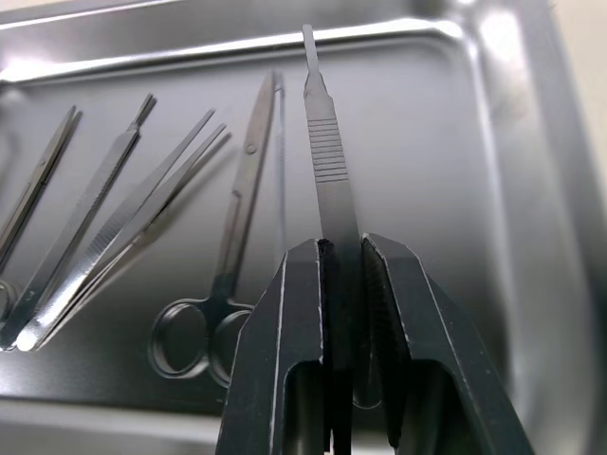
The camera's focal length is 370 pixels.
- In three-dimensional space, how far apart are the spot at 279,182 and the spot at 361,281?
A) 63 mm
B) 101 mm
C) 39 mm
- A
- Camera distance of the spot at 586,133?
A) 350 mm
B) 116 mm
C) 201 mm
- B
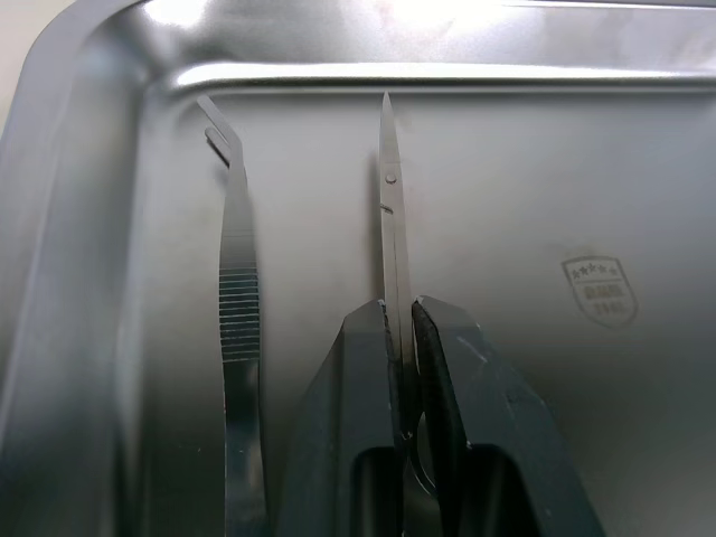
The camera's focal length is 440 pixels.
- In three-dimensional space, how far apart are the spot at 302,415 and the spot at 422,102?
A) 190 mm
B) 113 mm
- B
- Camera distance of the spot at 267,161?
A) 194 mm
B) 80 mm
C) 302 mm
D) 125 mm
- D
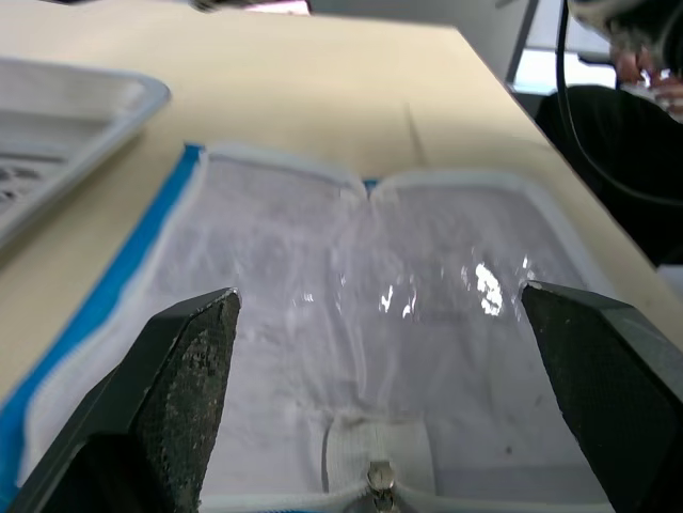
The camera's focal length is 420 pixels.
- In three-dimensional space, how far apart are the spot at 44,388 and the spot at 260,421?
A) 12 mm
B) 26 mm
C) 56 mm
D) 123 mm
- C
- Camera distance of the spot at 248,485?
A) 52 mm
B) 100 mm
- B
